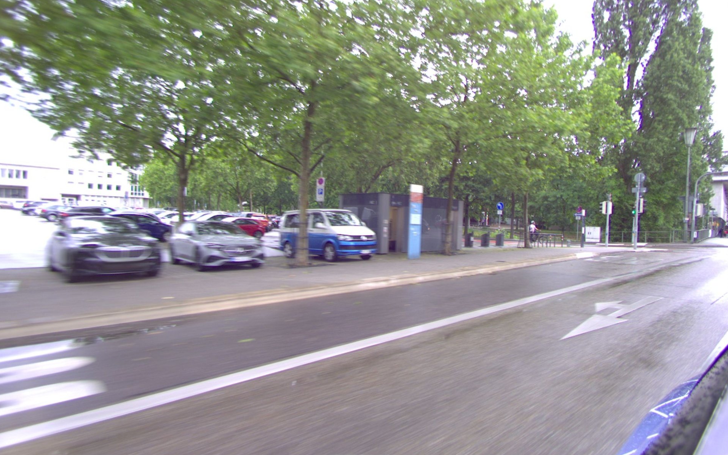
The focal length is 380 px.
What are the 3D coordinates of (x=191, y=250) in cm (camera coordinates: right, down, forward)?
(-507, 65, 1108)

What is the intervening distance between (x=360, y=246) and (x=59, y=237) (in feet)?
28.1

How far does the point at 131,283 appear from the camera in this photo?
26.5 feet

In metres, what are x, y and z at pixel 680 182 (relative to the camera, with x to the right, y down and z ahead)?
(26.96, -3.67, 32.49)

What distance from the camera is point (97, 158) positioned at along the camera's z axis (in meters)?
17.1

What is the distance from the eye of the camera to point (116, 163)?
20.8 m

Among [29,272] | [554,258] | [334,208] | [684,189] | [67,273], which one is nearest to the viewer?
[67,273]

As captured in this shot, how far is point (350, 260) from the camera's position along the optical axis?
13791 mm

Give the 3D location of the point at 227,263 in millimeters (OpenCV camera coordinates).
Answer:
(-3771, 960, 10384)

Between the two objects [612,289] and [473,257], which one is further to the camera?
[473,257]

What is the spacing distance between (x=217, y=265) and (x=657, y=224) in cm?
3706

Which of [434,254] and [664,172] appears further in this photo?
[664,172]

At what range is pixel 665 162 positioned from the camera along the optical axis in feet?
106

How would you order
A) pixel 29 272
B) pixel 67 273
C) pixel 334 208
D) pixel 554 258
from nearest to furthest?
pixel 67 273, pixel 29 272, pixel 334 208, pixel 554 258

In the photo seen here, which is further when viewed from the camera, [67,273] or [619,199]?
[619,199]

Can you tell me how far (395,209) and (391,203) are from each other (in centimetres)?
259

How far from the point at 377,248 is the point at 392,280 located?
14.6ft

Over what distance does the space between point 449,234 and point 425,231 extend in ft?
4.47

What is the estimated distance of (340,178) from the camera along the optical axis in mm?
35395

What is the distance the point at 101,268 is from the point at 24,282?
1.63 meters

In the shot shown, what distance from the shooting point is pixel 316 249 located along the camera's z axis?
14.2 m

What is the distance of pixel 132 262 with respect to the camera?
8400 millimetres

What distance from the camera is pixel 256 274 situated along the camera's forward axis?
953 cm
